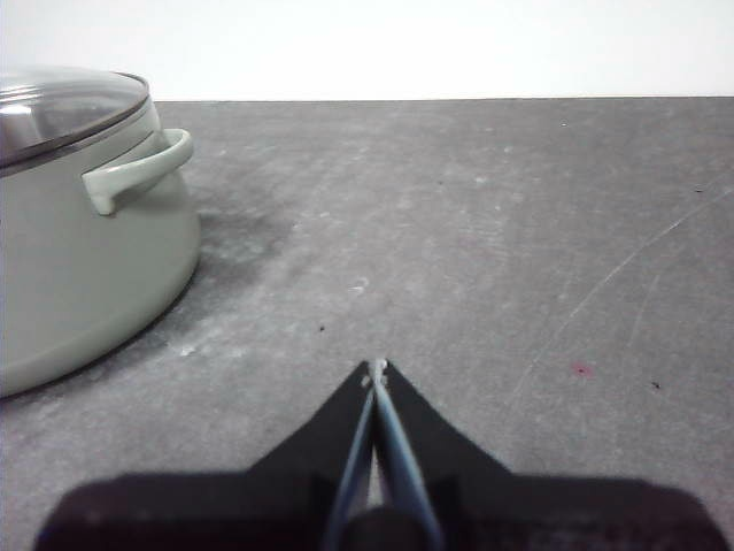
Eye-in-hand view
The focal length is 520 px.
[request] How far back from the lens is the spot at pixel (70, 62)?
[reply] 91.1 cm
[request] Out of the spot at pixel (661, 52) and the spot at pixel (716, 533), which is closer in?
[reply] the spot at pixel (716, 533)
[request] From where this photo was taken, how far away is the spot at pixel (411, 480)?
[reply] 8.3 cm
[request] How far off is the spot at pixel (202, 385) from whoever took this picture?
[reply] 30.8 cm
[request] Give the depth of the spot at pixel (363, 169) relative to the camera.
[reply] 55.9 cm
[request] What is the depth value of the spot at pixel (519, 20)?
[reply] 66.4 cm
[request] The spot at pixel (519, 20) from the spot at pixel (716, 533), distance?
[reply] 72.4 cm
